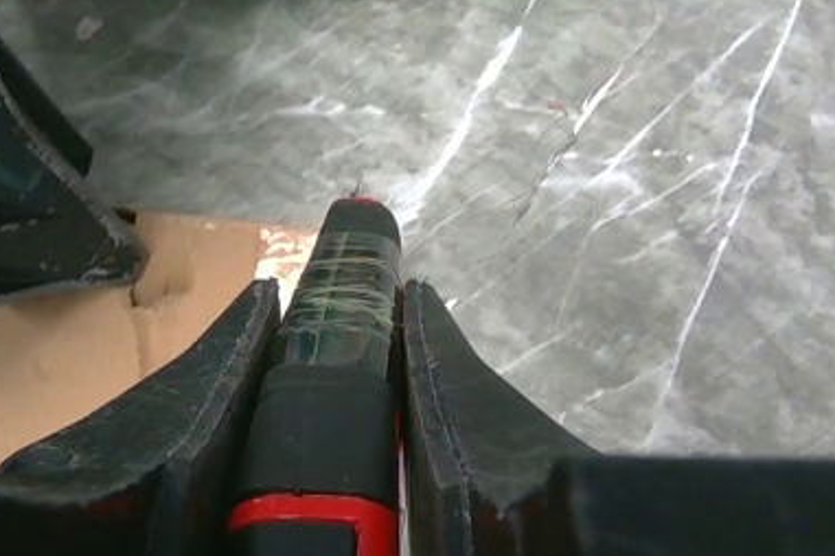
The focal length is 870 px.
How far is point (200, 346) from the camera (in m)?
0.112
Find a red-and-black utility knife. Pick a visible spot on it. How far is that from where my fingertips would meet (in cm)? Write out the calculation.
Where the fingertips would meet: at (341, 303), depth ~ 14.9 cm
Red-and-black utility knife: at (314, 524), depth ~ 9.2 cm
Forward = object depth - fingertip depth = 9.2 - 14.9 = -5.7 cm
Right of the fingertips ~ -0.1 cm
Down from the fingertips ~ 1.7 cm
Straight-line distance = sqrt(forward**2 + right**2 + down**2) = sqrt((-5.7)**2 + (-0.1)**2 + 1.7**2) = 5.9 cm
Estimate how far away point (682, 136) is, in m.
0.336
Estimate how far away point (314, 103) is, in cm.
33.6
